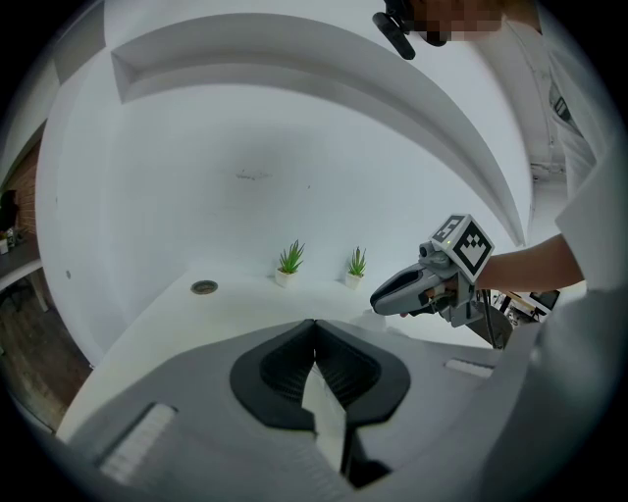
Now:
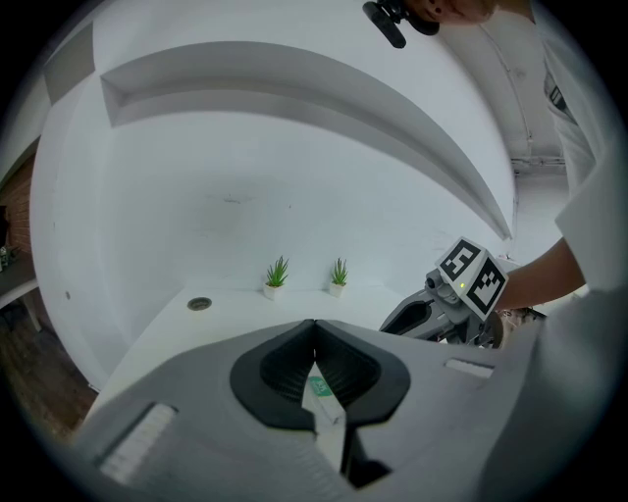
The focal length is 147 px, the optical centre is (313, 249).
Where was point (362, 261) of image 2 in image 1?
[381, 251]
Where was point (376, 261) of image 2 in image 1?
[395, 253]
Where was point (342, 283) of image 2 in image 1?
[360, 275]
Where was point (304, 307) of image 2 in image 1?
[317, 297]
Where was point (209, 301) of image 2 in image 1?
[215, 285]
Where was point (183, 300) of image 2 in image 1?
[187, 283]
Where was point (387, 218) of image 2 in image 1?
[409, 207]
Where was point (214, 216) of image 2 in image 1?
[225, 193]
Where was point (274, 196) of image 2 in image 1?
[291, 174]
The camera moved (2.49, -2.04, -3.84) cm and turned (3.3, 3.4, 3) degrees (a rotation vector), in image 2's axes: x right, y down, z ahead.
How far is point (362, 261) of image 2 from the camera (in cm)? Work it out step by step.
Same point in image 1: (381, 251)
Lens distortion: small
Without the rotation = (381, 251) rotated by (-3.3, -3.4, -3) degrees = (371, 256)
Shift in x = 371 - 362 = 9 px, too small to triangulate
Estimated depth ~ 57.6 cm
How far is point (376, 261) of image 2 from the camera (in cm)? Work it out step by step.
Same point in image 1: (395, 253)
Lens distortion: small
Without the rotation = (395, 253) rotated by (-3.3, -3.4, -3) degrees = (384, 257)
Shift in x = 384 - 376 = 8 px, too small to triangulate
Estimated depth ~ 59.9 cm
